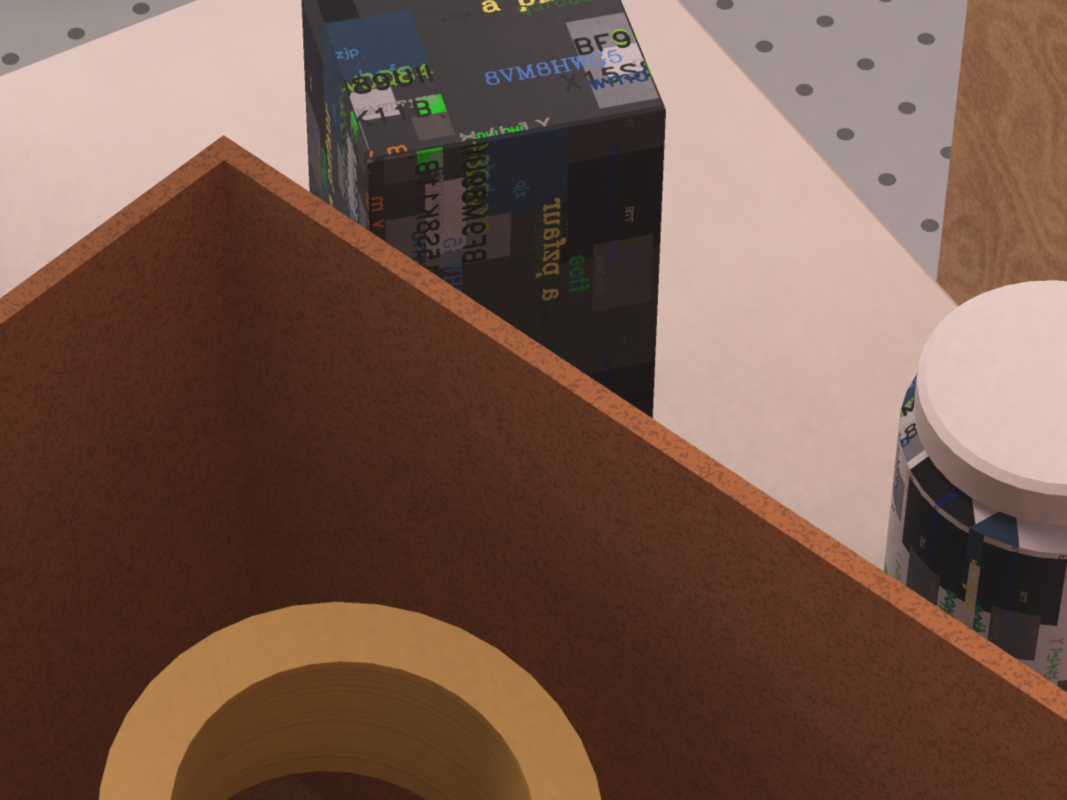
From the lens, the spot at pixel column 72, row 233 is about 126.8 cm away.
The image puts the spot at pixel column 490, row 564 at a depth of 99.6 cm.
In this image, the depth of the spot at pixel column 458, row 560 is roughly 100.5 cm.
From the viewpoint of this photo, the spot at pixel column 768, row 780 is 96.4 cm away.
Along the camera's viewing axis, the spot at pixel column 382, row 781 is 109.7 cm out.
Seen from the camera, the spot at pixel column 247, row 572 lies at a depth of 108.2 cm.
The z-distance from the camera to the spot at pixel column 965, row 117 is 160.3 cm.
